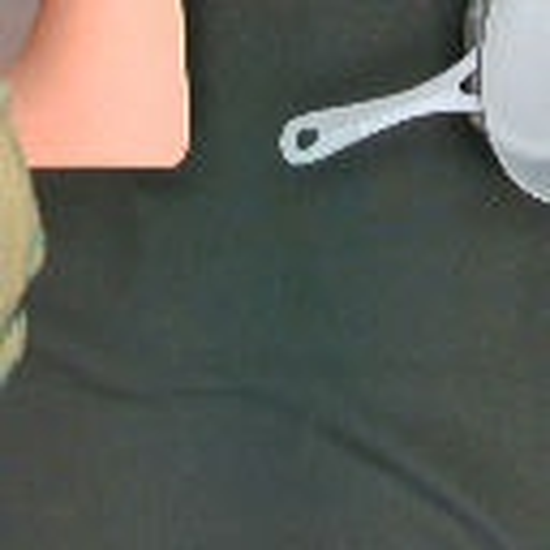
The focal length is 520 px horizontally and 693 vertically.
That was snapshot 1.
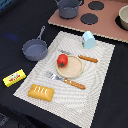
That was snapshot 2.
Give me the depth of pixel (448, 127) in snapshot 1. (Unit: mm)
285 millimeters
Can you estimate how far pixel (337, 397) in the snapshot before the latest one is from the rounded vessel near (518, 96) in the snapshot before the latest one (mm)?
162 millimeters
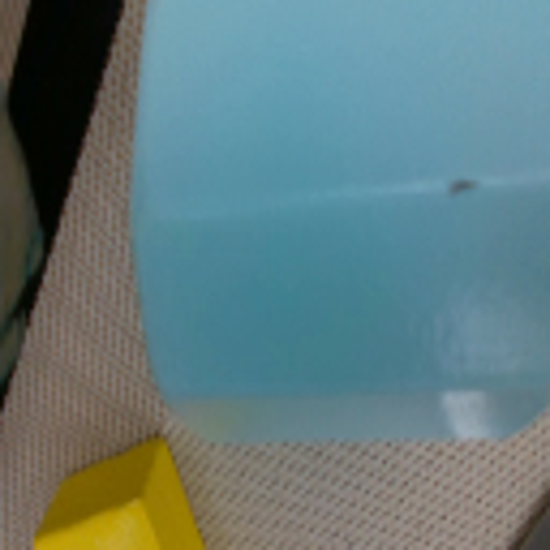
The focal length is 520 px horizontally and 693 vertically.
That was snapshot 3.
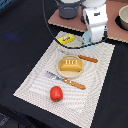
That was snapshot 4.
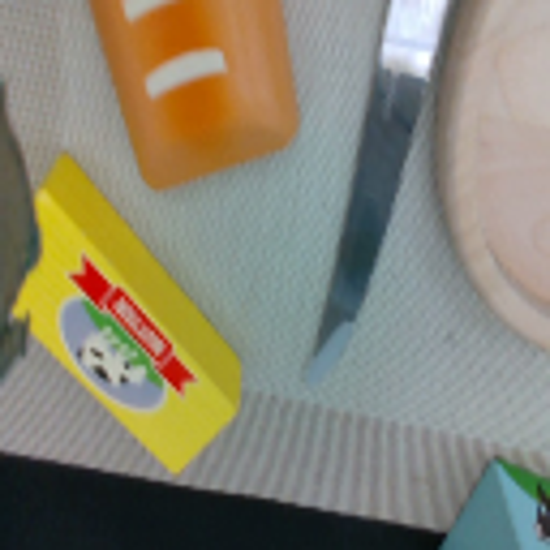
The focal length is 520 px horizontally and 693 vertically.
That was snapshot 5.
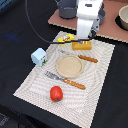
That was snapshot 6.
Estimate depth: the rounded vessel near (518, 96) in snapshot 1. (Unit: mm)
286 millimeters
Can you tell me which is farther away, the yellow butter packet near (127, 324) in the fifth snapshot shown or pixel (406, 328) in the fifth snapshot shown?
Pixel (406, 328) in the fifth snapshot shown
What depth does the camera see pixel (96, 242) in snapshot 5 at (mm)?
159 millimeters
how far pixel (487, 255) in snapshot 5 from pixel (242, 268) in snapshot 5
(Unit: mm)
81 millimeters
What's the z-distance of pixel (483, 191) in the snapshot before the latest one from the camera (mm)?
166 millimeters
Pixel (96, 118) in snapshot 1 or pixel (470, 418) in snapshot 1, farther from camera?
Pixel (470, 418) in snapshot 1
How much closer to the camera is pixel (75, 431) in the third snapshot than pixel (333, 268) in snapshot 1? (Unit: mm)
172 millimeters
